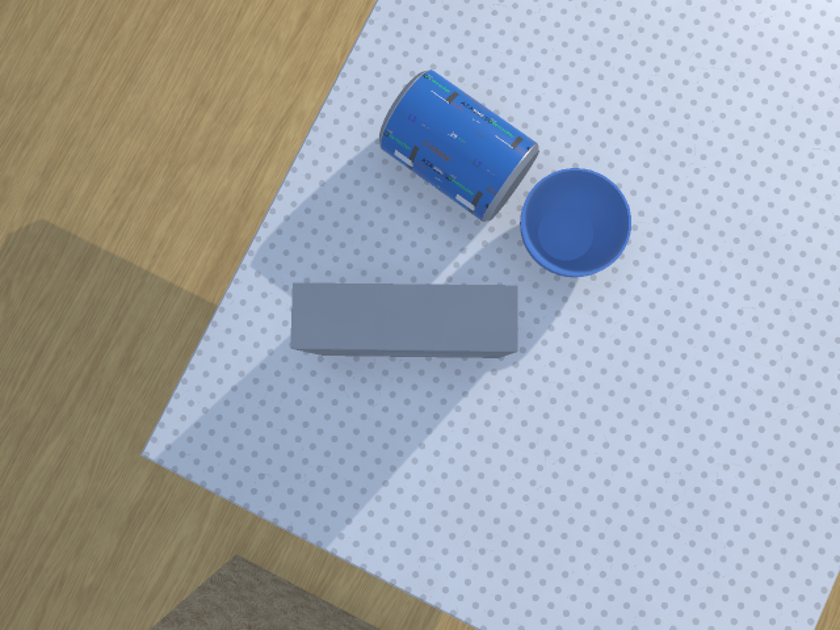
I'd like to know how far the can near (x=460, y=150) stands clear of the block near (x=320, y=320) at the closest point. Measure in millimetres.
approximately 64 mm
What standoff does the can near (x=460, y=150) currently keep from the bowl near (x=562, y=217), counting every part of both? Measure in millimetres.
approximately 13 mm
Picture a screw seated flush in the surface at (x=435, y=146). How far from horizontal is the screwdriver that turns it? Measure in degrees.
approximately 58°
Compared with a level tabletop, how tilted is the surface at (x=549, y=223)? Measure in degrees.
approximately 1°
